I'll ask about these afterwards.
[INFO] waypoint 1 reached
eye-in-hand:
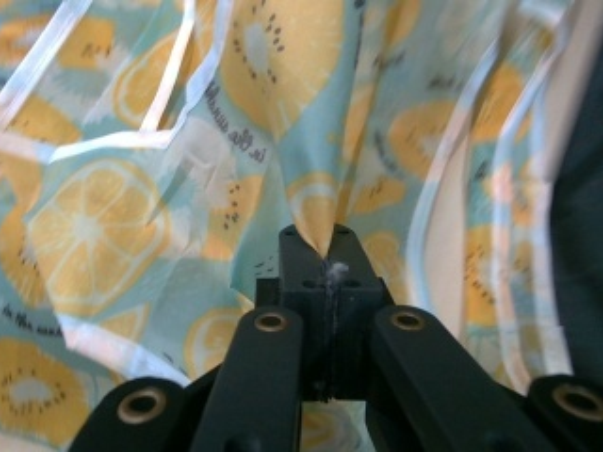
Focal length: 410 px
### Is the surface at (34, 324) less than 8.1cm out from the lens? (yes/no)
No

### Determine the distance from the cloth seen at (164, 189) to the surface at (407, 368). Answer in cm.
17.7

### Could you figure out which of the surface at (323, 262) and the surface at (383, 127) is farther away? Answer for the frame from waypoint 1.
surface at (383, 127)

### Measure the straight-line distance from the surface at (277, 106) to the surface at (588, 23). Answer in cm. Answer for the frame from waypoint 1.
25.4

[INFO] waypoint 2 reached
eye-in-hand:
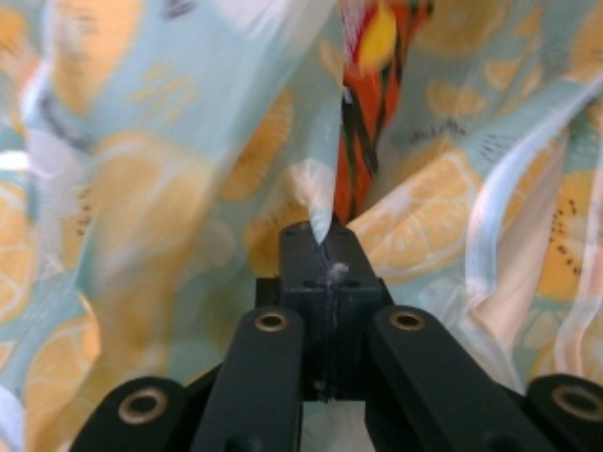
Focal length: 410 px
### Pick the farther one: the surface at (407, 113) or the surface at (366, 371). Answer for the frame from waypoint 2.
surface at (407, 113)

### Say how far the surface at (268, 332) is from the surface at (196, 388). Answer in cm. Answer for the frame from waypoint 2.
1.4

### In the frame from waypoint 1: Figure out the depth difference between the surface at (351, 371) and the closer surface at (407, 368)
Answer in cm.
2.2

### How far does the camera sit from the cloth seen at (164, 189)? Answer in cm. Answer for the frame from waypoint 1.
21.1

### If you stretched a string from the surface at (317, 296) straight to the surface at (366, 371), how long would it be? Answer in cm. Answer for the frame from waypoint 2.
1.7

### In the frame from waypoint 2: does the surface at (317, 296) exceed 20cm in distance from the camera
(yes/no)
No

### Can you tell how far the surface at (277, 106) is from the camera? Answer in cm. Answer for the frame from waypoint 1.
11.5

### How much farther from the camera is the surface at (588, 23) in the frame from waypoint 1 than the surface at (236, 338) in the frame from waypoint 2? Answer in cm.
19.5

